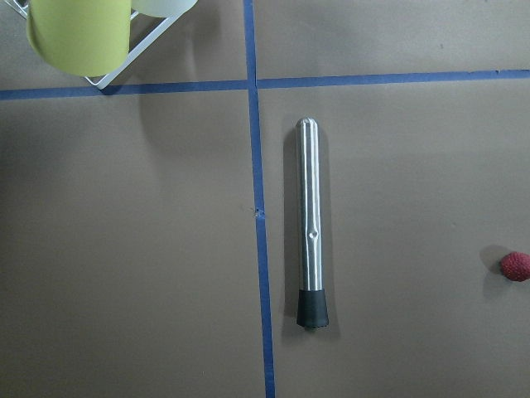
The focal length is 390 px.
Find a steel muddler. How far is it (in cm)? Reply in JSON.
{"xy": [310, 225], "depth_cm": 38.2}
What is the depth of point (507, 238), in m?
0.413
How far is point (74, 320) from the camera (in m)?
0.385
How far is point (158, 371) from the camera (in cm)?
38.9
